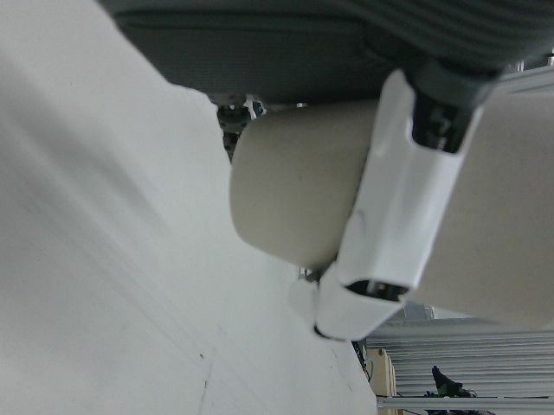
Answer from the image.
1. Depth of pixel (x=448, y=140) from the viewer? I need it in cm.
7.3
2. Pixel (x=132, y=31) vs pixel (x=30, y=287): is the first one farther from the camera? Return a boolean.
false
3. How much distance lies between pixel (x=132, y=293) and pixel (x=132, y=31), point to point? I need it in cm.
28.1
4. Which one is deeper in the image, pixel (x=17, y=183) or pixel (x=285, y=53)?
pixel (x=17, y=183)
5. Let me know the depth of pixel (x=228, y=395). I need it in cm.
44.6
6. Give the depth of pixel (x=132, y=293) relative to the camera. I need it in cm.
32.1
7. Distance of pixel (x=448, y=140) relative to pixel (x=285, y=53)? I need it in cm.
3.5
